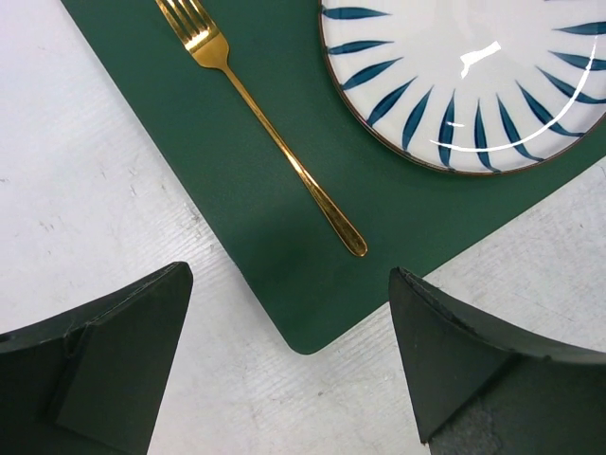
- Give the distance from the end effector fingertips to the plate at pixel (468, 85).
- 18.3 cm
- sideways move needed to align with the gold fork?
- left 6.9 cm
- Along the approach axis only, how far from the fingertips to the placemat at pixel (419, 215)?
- 8.5 cm
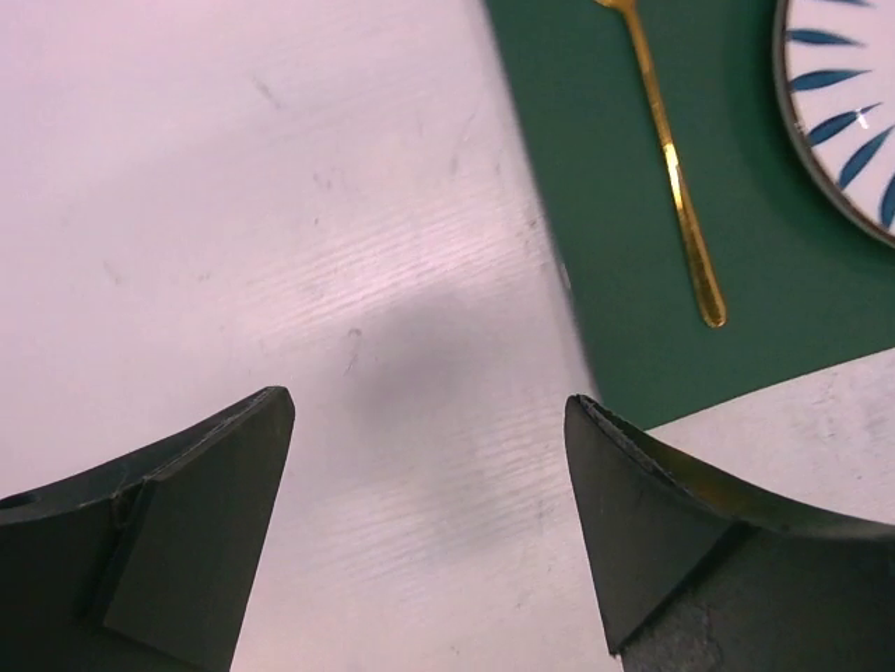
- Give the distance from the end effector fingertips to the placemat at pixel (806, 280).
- 21.5 cm
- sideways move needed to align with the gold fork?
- right 12.9 cm
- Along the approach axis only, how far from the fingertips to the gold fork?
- 10.0 cm
